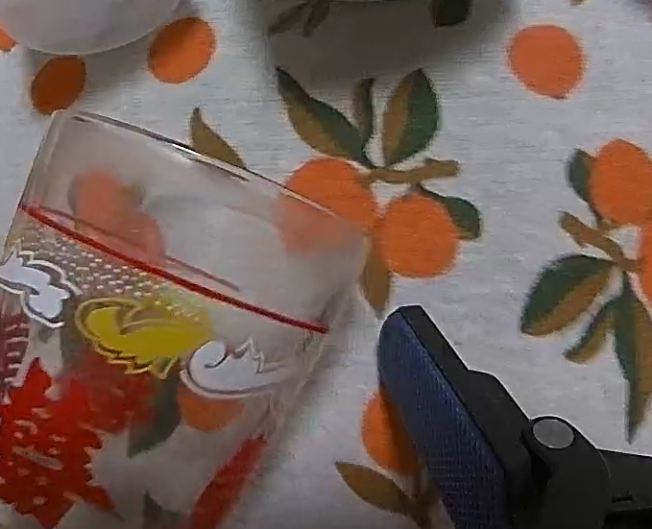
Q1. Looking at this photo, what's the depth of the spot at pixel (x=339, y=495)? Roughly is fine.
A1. Estimated at 5 inches.

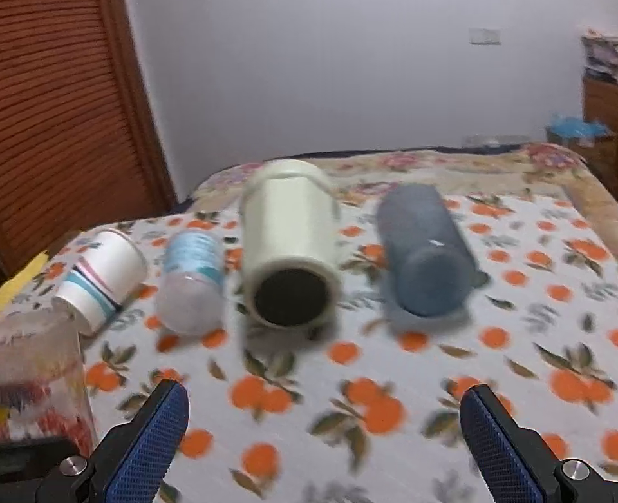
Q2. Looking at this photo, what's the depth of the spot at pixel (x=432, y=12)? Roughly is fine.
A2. Estimated at 68 inches.

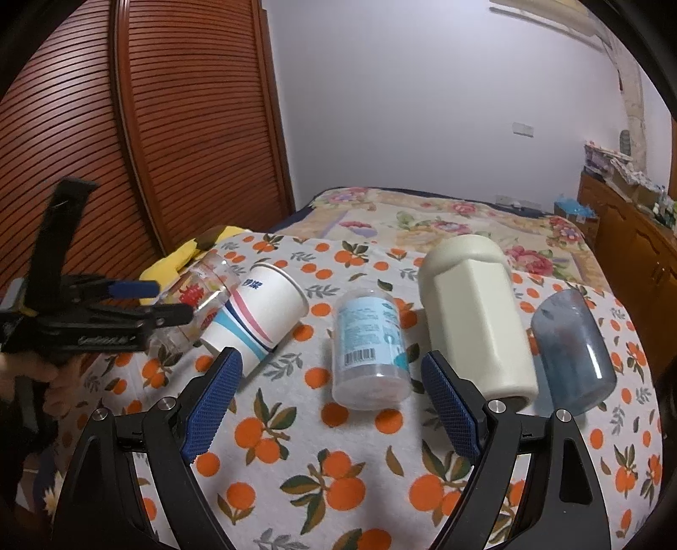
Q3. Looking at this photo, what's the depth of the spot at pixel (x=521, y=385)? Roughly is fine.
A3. Estimated at 4 inches.

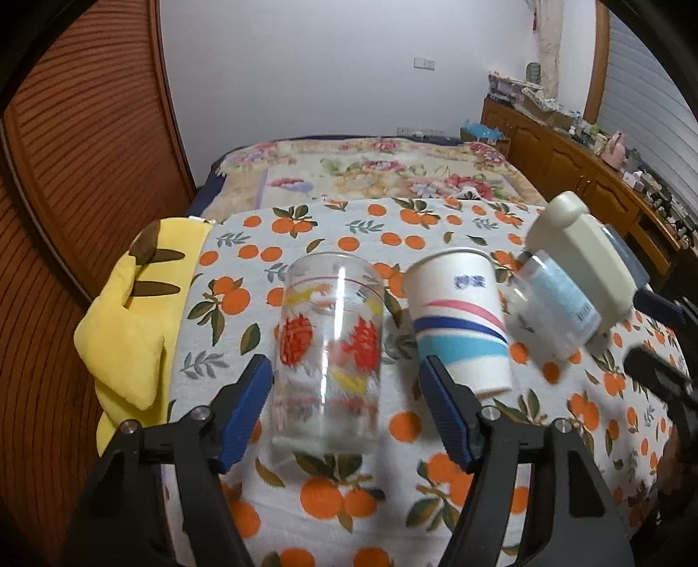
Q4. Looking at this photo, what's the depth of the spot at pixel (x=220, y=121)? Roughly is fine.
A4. Estimated at 59 inches.

